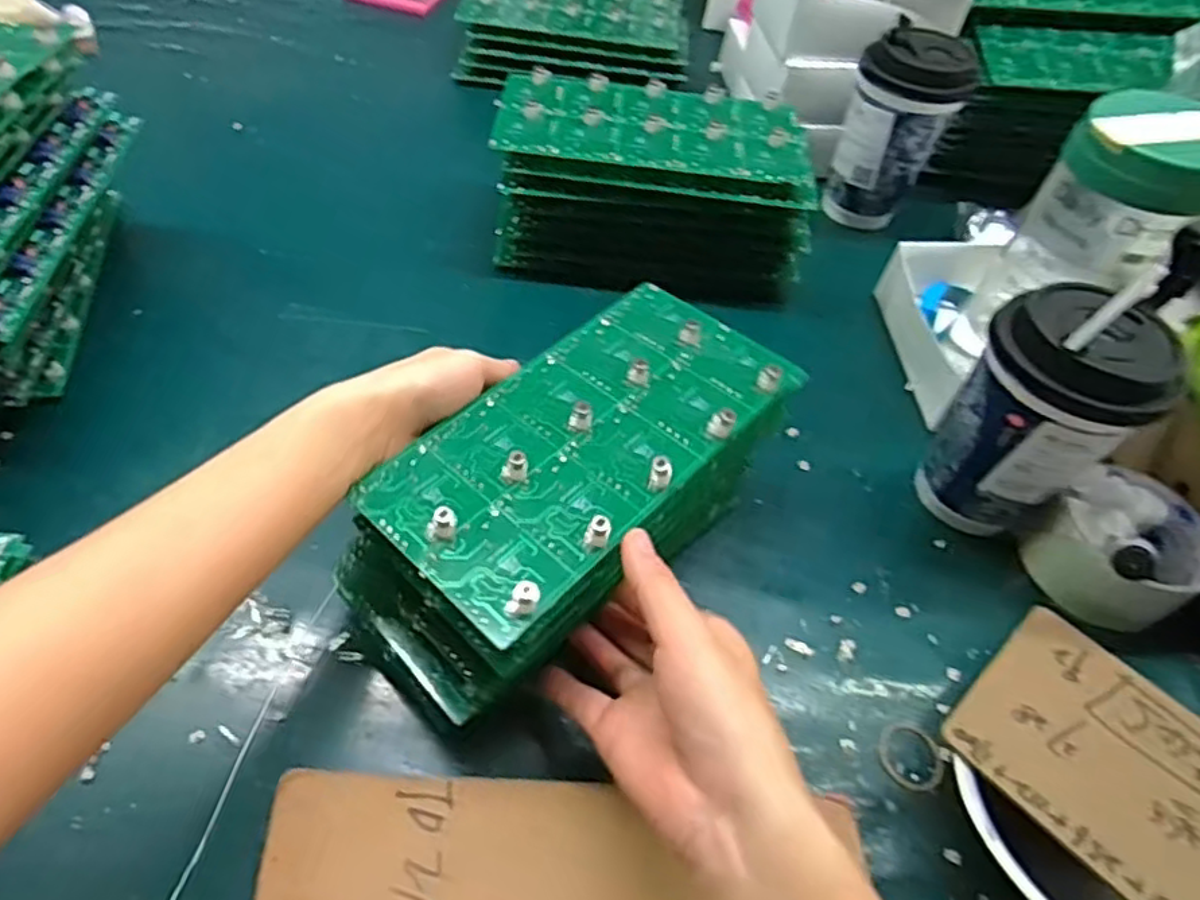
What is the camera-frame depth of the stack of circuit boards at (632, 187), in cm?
60.5
